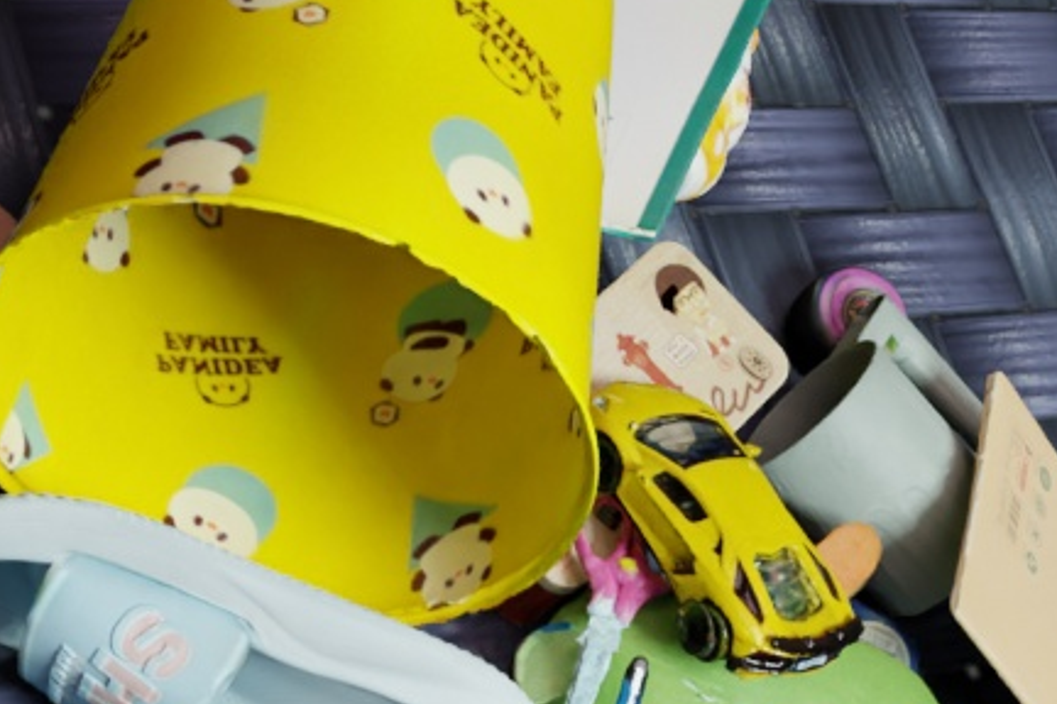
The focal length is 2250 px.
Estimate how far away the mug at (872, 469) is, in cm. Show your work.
Edge pixels: (772, 402), (949, 597)
True size: about 12.2 cm
Size in pixels = sqrt((949 - 772)^2 + (597 - 402)^2) = 263 px
Depth = focal length * true size / size in pixels = 2250 * 12.2 / 263 = 104.4 cm
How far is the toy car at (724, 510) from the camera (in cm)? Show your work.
Edge pixels: (596, 389), (814, 667)
True size: about 14.3 cm
Size in pixels = sqrt((814 - 596)^2 + (667 - 389)^2) = 353 px
Depth = focal length * true size / size in pixels = 2250 * 14.3 / 353 = 91.1 cm
